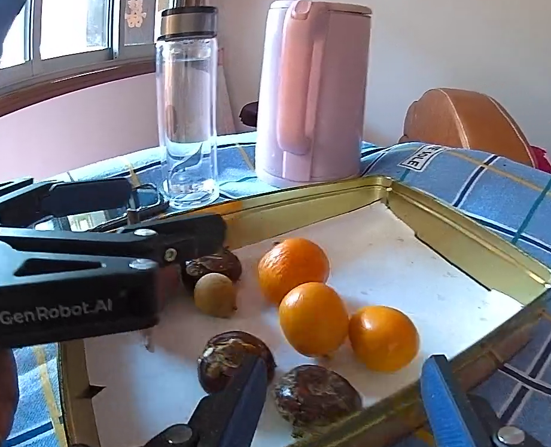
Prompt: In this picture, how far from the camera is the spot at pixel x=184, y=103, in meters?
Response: 0.354 meters

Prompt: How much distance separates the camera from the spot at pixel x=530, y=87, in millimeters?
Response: 1885 millimeters

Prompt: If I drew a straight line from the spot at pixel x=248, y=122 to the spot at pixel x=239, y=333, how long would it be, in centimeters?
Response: 194.8 centimeters

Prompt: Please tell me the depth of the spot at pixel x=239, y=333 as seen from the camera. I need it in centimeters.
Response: 18.2 centimeters

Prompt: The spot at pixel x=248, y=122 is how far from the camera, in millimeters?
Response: 2021 millimeters

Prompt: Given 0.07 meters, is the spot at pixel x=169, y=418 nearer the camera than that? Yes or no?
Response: no

